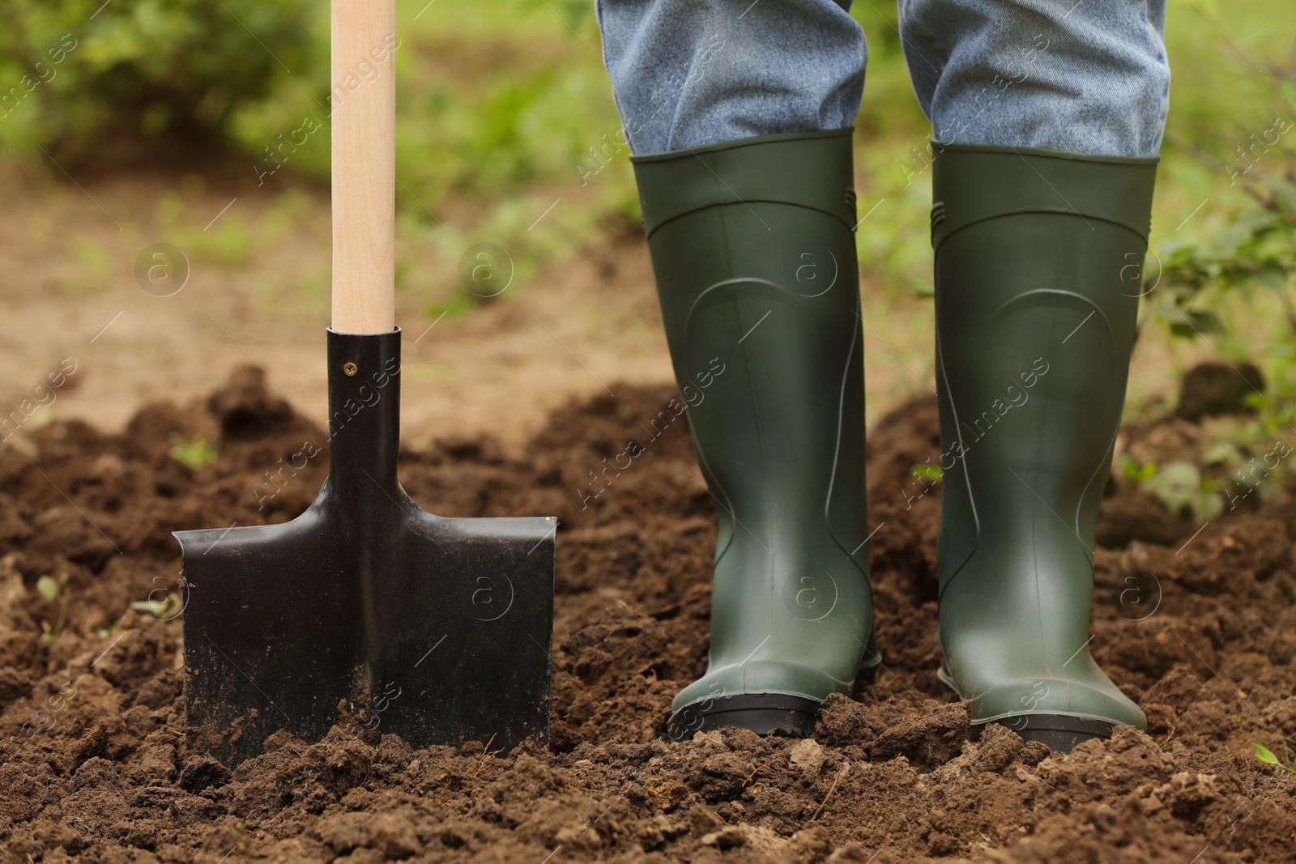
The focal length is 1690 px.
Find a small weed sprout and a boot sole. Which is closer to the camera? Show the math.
Small weed sprout: at (55, 596), depth ≈ 123.2 cm
Boot sole: at (747, 715), depth ≈ 94.8 cm
Compare the depths: 94.8 < 123.2
Closer to the camera: boot sole
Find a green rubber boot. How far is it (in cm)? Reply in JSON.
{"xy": [769, 414], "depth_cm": 100.7}
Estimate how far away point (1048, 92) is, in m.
0.95
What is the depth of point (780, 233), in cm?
100.2
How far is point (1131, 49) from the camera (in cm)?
94.0
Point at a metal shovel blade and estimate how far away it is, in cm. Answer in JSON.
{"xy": [369, 602], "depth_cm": 98.6}
